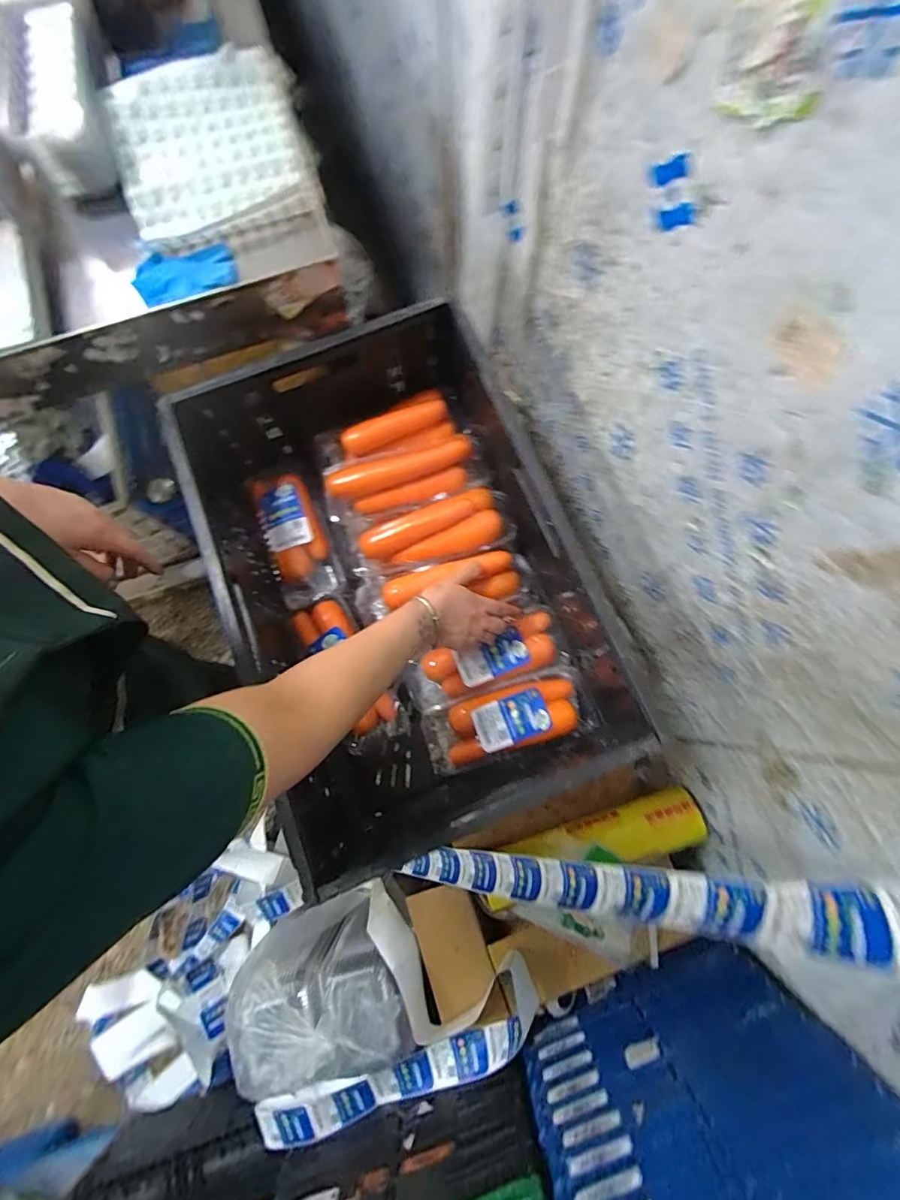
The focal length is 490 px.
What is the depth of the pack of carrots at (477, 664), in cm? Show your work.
Endpoints: (409, 686), (553, 636)
True size ≈ 22.0 cm
Apparent size = √((553 - 409)² + (686 - 636)²) = 152 px
Depth = focal length × true size / apparent size = 490 × 22.0 / 152 = 70.9 cm
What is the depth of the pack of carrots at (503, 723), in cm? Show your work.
Endpoints: (446, 747), (578, 707)
True size ≈ 19.7 cm
Apparent size = √((578 - 446)² + (747 - 707)²) = 138 px
Depth = focal length × true size / apparent size = 490 × 19.7 / 138 = 69.9 cm
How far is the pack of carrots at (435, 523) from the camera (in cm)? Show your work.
Endpoints: (363, 558), (495, 504)
True size ≈ 20.2 cm
Apparent size = √((495 - 363)² + (558 - 504)²) = 143 px
Depth = focal length × true size / apparent size = 490 × 20.2 / 143 = 69.2 cm
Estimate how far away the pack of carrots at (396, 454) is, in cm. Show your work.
Endpoints: (324, 481), (455, 423)
True size ≈ 21.1 cm
Apparent size = √((455 - 324)² + (481 - 423)²) = 143 px
Depth = focal length × true size / apparent size = 490 × 21.1 / 143 = 72.3 cm
